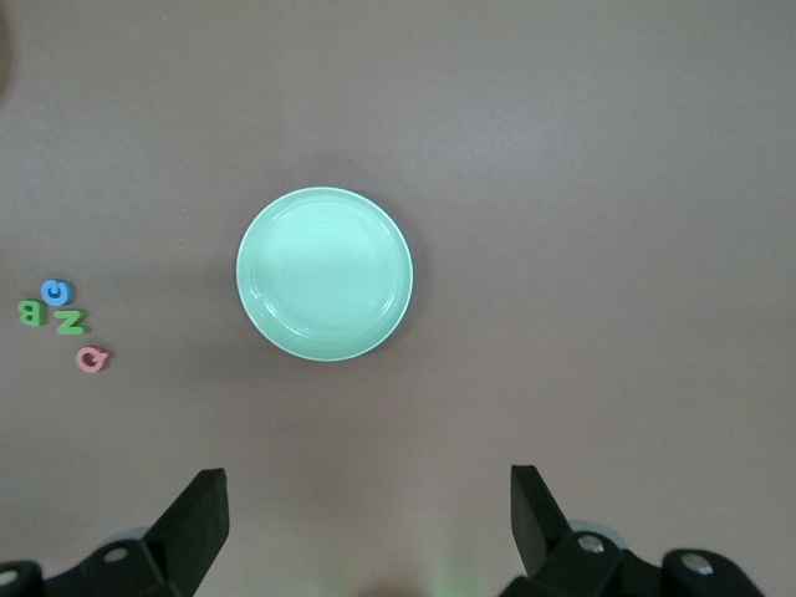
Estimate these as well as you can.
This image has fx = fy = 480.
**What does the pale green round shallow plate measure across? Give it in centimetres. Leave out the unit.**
19.8

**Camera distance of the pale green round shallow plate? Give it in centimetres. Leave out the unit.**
55.9

